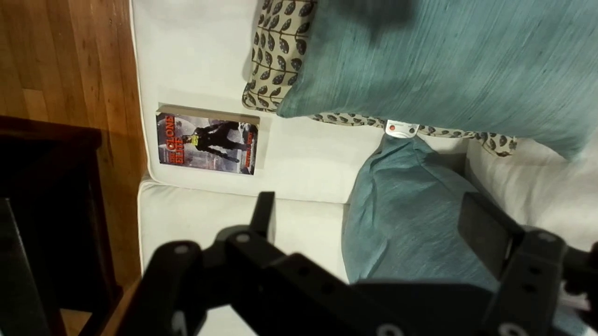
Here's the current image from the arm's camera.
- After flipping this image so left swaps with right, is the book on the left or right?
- Right
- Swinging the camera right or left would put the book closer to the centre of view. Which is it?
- Left
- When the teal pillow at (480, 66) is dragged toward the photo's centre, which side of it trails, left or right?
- Right
